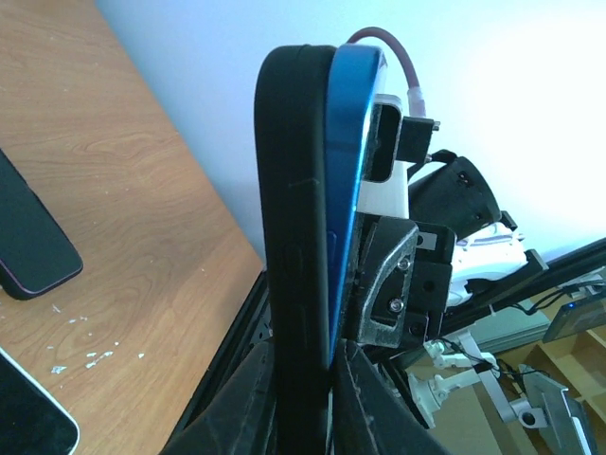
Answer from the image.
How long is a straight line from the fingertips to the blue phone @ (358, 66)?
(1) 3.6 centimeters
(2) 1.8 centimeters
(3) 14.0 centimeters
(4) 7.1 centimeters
(4) 7.1 centimeters
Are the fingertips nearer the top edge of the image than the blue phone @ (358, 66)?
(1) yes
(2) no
(2) no
